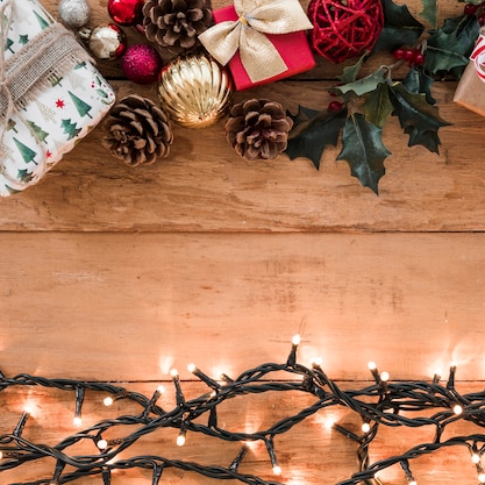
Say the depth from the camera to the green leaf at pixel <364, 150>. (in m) roughly 0.877 metres
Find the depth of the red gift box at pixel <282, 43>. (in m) roughly 0.855 metres
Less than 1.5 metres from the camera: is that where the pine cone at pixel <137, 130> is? yes
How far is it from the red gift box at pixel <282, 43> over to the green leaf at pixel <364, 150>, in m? roughly 0.112 metres
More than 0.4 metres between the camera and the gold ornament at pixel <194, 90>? yes
